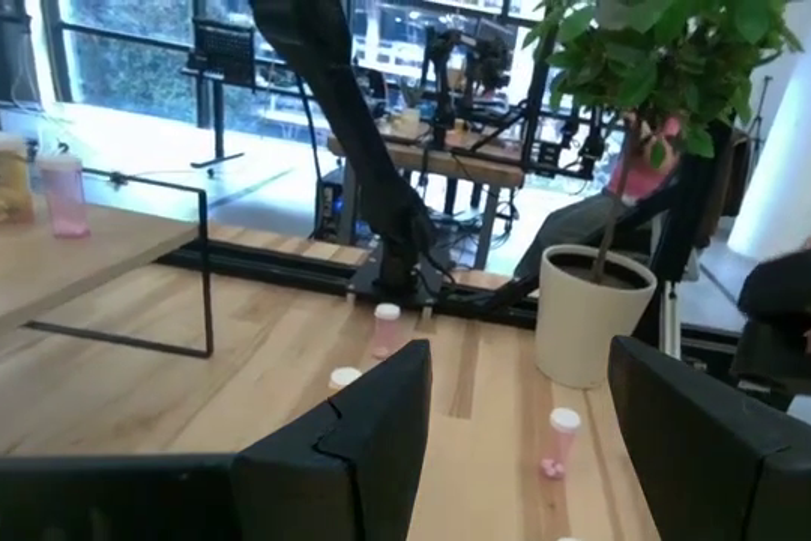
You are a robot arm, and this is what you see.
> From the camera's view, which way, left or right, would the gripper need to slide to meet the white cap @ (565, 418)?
Right.
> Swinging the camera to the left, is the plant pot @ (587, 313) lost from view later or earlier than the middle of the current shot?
Earlier.
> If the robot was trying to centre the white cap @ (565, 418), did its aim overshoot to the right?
No.
